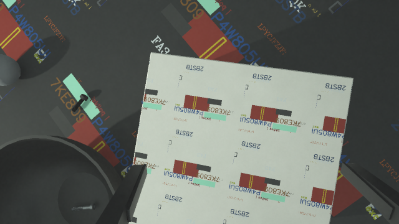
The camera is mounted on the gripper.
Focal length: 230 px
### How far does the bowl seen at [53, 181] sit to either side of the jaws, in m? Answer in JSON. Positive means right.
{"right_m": -0.208}

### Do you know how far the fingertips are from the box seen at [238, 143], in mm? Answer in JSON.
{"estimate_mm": 54}

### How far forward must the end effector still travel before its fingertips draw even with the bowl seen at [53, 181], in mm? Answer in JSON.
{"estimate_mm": 147}

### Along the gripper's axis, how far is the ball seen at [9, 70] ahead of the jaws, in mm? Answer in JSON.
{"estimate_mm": 186}

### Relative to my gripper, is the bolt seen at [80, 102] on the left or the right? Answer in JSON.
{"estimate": "left"}

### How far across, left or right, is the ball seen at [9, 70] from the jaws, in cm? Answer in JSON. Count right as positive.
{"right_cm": -25.7}

